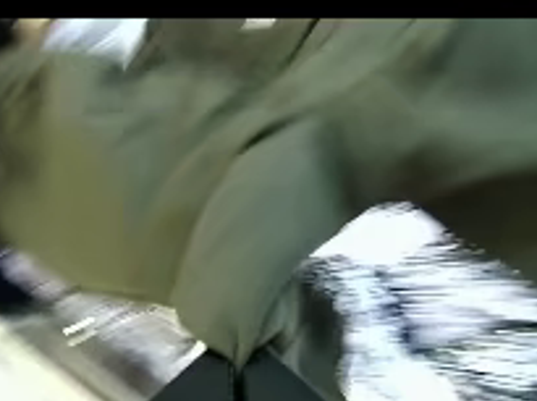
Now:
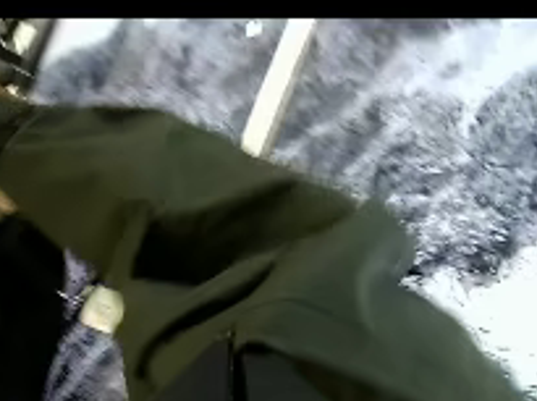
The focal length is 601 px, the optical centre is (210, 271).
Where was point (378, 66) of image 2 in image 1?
out of view
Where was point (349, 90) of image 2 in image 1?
out of view
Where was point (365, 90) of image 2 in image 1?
out of view
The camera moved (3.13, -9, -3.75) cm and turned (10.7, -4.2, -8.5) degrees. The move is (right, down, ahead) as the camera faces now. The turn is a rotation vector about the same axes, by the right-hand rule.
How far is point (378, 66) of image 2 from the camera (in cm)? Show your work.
In image 1: out of view, so can't triangulate
Depth ≈ 52.5 cm
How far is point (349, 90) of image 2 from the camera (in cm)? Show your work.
In image 1: out of view, so can't triangulate
Depth ≈ 53.9 cm
